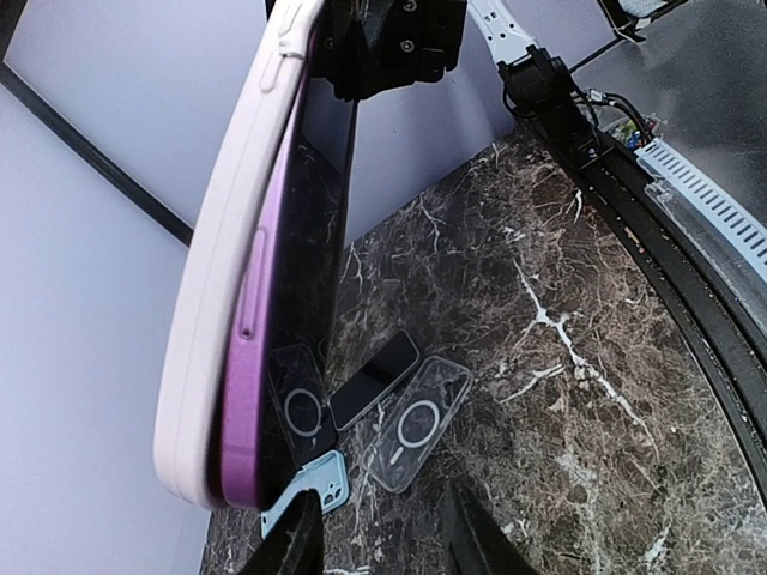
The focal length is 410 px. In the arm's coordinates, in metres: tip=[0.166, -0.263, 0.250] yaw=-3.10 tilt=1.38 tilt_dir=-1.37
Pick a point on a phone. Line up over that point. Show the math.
Phone: at (398, 358)
Going straight down, the gripper lands at: (383, 506)
Error right in the picture: about -0.162 m, ignoring height (the point only appears right of the landing spot because of the viewpoint)
Error up in the picture: about 0.300 m
Picture right, in the arm's axes = (cos(yaw), sin(yaw)) = (cos(-3.10), sin(-3.10)) = (-0.999, -0.042)
Picture up, in the arm's axes = (-sin(yaw), cos(yaw)) = (0.042, -0.999)
Move = error right * picture right + error up * picture up = -0.162 * (-0.999, -0.042) + 0.300 * (0.042, -0.999) = (0.174, -0.293) m
Target = tip + move = (0.166, -0.263) + (0.174, -0.293) = (0.340, -0.556) m
Distance to move = sqrt(0.174^2 + (-0.293)^2) = 0.341 m
Lined up before the move (within 0.02 m)? 0.341 >= 0.02, so no
